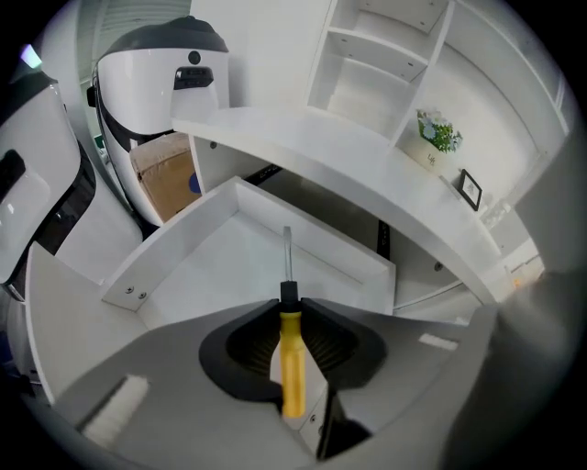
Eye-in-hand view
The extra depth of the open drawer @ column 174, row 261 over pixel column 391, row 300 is 32 mm.
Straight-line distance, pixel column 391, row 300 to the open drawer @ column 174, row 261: 368 mm.
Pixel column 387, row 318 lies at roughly 61 mm from the camera.
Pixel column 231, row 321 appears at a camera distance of 63 mm.
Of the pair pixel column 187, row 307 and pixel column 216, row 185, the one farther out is pixel column 216, row 185.
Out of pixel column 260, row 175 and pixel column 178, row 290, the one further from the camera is pixel column 260, row 175.
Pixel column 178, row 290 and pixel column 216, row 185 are 211 mm apart.
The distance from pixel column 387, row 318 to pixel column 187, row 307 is 271 mm.
